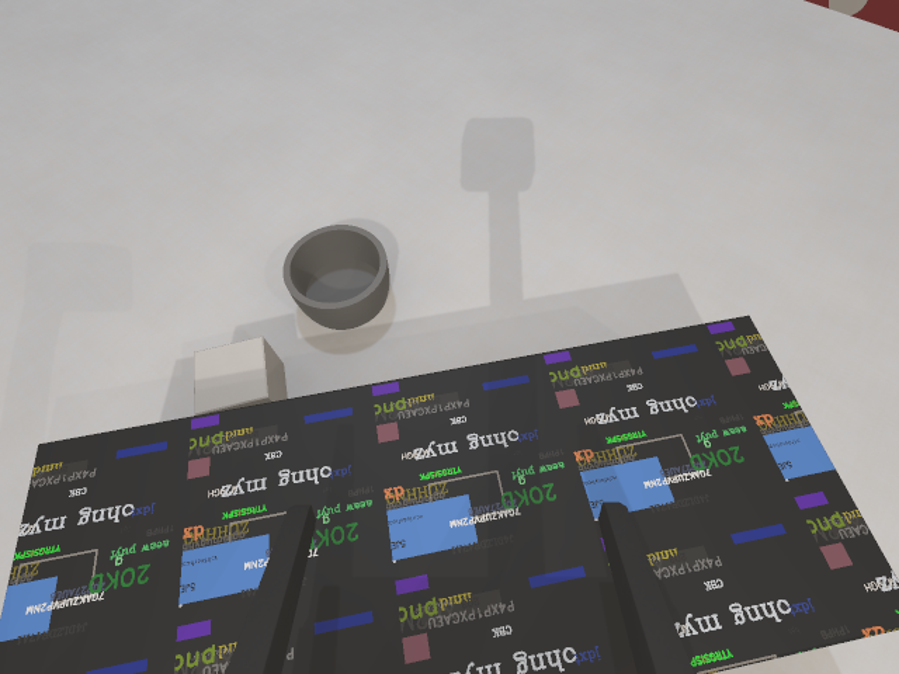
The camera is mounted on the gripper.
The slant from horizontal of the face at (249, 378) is 0°.
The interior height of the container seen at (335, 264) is 0.021 m.
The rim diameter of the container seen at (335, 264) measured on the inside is 0.042 m.
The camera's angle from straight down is 28°.
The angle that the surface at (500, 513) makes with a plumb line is 90°.
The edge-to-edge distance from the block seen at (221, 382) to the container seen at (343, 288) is 0.023 m.
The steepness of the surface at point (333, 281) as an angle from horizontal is 0°.
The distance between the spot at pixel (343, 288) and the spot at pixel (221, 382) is 0.076 m.
